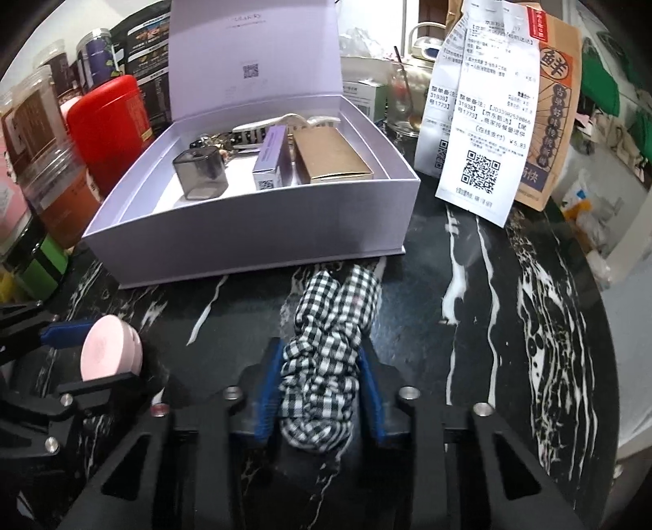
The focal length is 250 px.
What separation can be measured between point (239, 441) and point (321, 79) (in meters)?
0.346

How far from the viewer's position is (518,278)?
0.155m

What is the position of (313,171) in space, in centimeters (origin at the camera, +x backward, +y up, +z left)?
(-16.0, 7.3, 0.5)

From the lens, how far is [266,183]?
0.146 metres

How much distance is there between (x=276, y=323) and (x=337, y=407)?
6.3 centimetres

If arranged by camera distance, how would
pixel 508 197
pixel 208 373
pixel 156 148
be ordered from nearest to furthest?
pixel 208 373 → pixel 508 197 → pixel 156 148

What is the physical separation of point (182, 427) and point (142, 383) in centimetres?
7.3

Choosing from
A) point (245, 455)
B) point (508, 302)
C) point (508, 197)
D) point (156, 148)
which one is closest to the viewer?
point (245, 455)

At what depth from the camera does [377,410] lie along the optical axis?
0.073m

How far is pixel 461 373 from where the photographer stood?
11.8 centimetres

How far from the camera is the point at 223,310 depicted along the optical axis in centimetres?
14.7

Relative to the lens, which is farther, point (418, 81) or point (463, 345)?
point (418, 81)

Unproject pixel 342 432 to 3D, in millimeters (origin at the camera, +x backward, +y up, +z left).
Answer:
(-93, -66, -9)

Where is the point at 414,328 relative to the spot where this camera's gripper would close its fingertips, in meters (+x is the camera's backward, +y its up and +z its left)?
(-0.008, 0.008, -0.053)

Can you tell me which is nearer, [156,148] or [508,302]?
[508,302]

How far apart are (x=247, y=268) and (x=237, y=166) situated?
153mm

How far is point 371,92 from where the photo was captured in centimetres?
26.4

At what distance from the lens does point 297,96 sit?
0.250 meters

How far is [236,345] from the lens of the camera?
133 millimetres

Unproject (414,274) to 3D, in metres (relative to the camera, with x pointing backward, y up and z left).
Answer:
(-0.159, 0.002, -0.062)

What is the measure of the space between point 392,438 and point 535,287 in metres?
0.181

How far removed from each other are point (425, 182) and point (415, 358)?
18.4 centimetres

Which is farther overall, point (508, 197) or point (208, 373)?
point (508, 197)

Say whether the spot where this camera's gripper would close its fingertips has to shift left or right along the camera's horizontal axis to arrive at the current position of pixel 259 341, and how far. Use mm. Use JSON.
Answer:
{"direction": "left", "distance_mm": 36}

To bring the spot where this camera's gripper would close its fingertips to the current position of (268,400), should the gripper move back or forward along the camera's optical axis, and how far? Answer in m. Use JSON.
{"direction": "back", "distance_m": 0.050}

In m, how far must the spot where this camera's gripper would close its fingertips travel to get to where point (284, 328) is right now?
0.025

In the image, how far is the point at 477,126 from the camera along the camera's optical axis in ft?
0.532
